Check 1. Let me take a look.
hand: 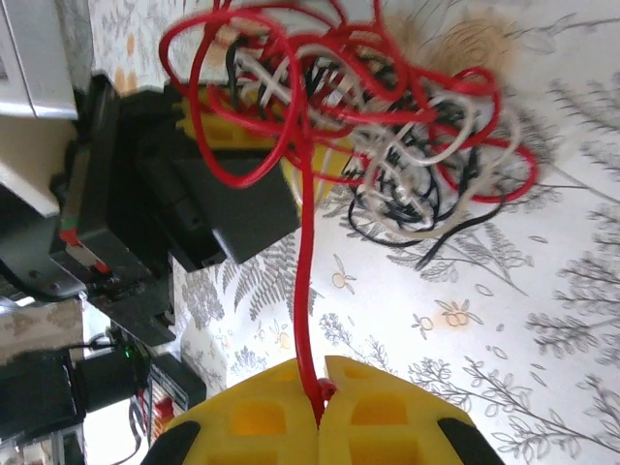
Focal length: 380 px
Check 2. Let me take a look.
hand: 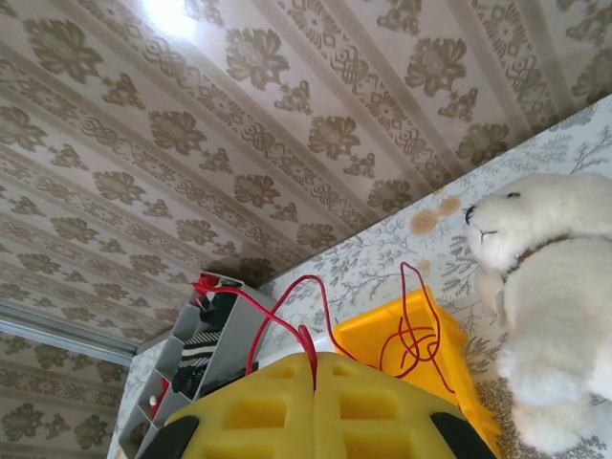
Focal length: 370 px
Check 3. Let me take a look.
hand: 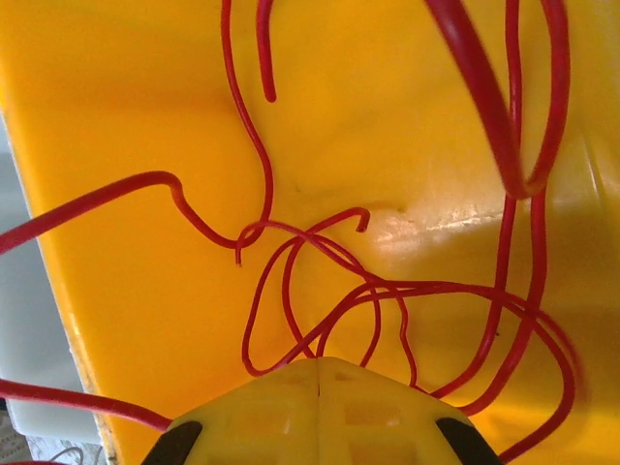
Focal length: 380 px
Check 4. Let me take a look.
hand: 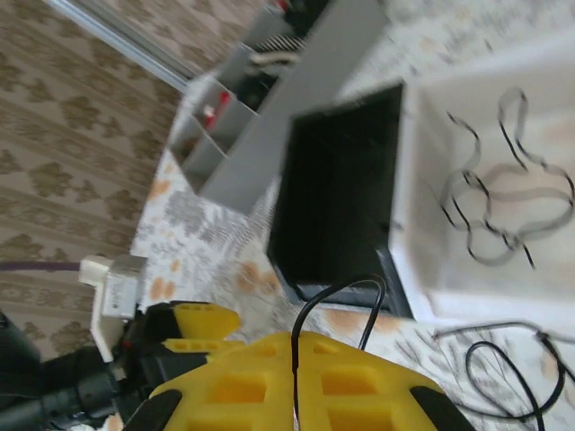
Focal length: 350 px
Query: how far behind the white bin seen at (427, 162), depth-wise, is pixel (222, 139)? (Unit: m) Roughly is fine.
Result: 0.20 m
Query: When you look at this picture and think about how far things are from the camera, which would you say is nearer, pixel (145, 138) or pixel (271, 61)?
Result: pixel (271, 61)
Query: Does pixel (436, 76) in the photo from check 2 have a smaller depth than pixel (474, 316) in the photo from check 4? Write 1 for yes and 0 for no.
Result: 0
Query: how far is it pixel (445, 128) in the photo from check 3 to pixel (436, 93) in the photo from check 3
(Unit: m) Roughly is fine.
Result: 0.01 m
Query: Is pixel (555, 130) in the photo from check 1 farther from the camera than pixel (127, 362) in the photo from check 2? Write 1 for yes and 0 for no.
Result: 0
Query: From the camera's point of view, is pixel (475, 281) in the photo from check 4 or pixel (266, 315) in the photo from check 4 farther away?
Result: pixel (266, 315) in the photo from check 4
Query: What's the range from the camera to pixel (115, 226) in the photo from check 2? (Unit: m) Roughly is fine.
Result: 0.59 m
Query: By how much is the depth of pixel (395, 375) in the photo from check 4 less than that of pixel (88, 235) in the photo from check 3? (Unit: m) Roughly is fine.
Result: 0.03 m
